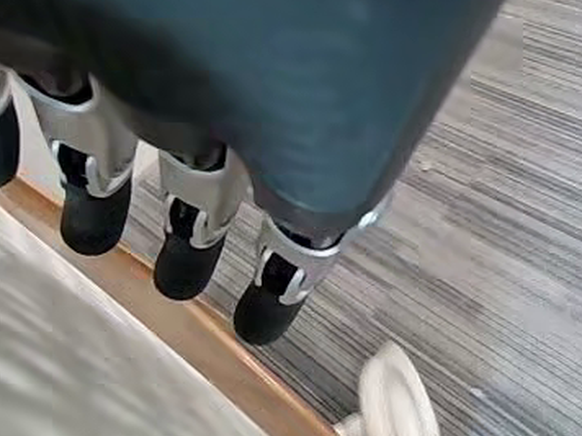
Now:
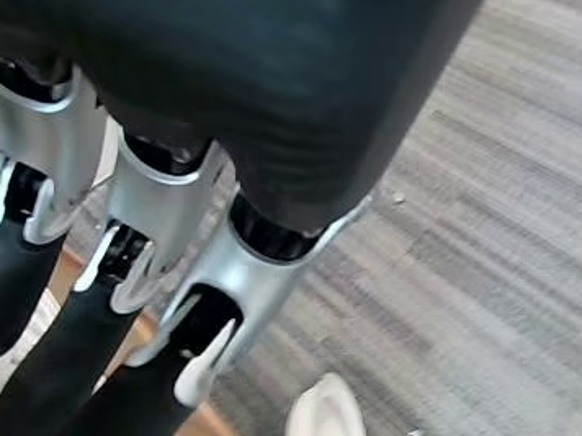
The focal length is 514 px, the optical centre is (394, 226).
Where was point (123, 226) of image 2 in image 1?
moved
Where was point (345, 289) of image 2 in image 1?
[388, 261]
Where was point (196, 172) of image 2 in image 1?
moved
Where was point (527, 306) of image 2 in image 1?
[573, 259]
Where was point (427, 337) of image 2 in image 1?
[477, 298]
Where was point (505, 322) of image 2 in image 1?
[553, 277]
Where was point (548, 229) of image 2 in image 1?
out of view
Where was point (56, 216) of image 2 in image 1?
moved
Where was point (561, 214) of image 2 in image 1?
out of view
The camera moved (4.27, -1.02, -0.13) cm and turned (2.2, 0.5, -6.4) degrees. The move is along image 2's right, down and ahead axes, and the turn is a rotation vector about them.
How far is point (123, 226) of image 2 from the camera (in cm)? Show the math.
In image 1: it moved, so can't triangulate
Estimated depth ≈ 10.5 cm
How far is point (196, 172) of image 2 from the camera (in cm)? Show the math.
In image 1: it moved, so can't triangulate
Estimated depth ≈ 9.6 cm
